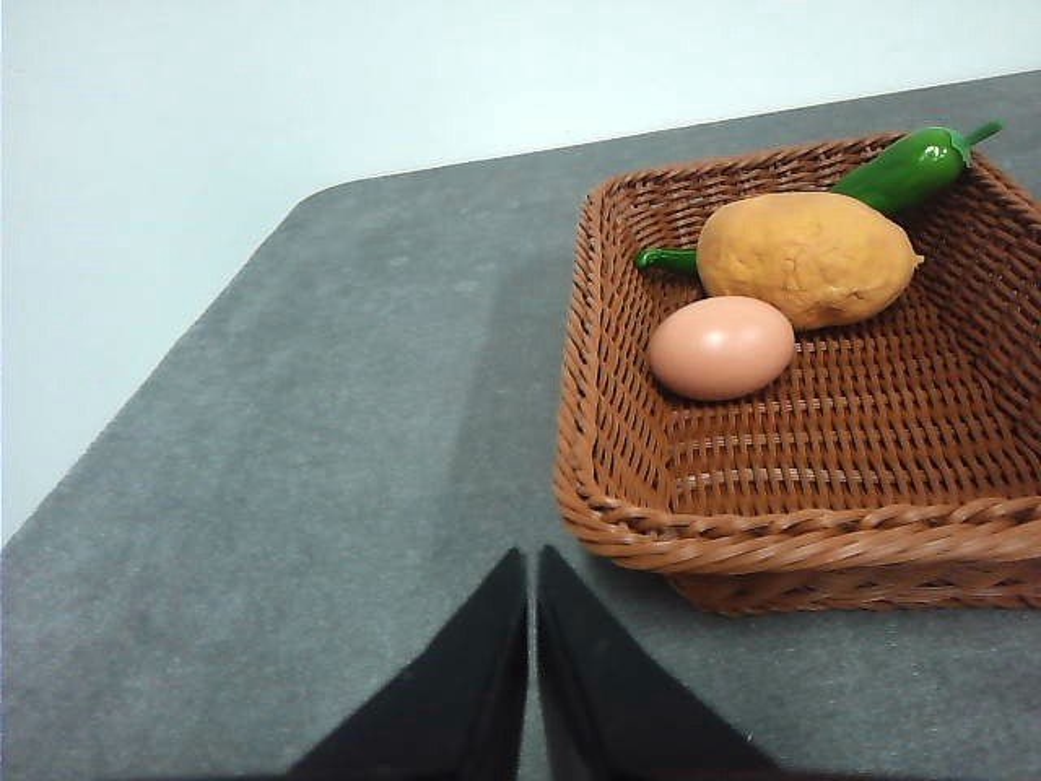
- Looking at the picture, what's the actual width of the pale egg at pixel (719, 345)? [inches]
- 2.3in.
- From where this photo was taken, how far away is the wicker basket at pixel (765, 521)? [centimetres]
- 19.1cm.
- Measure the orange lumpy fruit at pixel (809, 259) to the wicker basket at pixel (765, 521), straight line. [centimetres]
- 16.2cm.
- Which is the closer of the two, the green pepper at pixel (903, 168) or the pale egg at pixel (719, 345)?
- The pale egg.
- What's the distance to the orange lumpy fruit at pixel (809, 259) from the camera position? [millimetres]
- 314mm.
